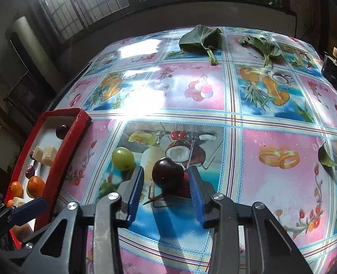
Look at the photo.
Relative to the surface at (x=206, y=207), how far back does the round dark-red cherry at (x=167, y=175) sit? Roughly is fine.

0.04 metres.

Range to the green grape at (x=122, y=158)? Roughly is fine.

0.13 metres.

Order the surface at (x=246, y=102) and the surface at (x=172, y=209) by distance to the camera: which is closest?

The surface at (x=172, y=209).

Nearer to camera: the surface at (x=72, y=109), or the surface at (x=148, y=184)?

The surface at (x=148, y=184).

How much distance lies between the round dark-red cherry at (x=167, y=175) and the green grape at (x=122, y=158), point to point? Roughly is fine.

0.05 metres.

